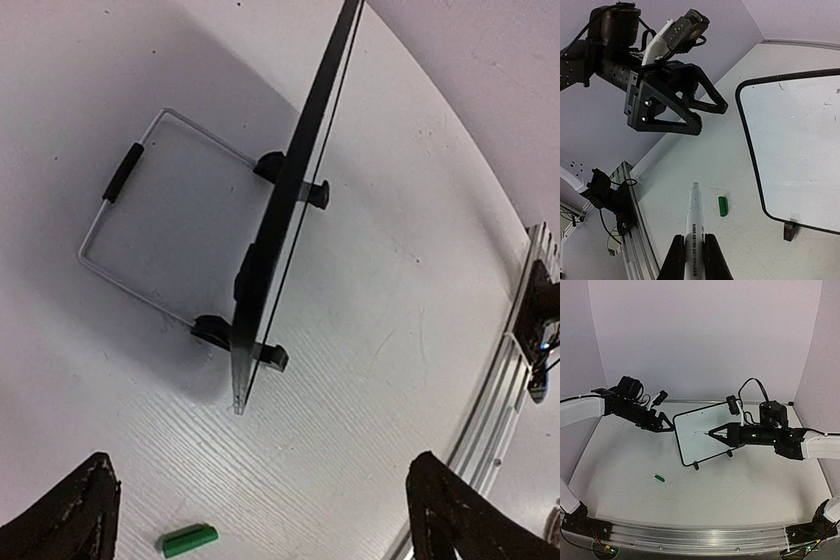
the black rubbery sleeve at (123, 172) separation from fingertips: 251 millimeters.
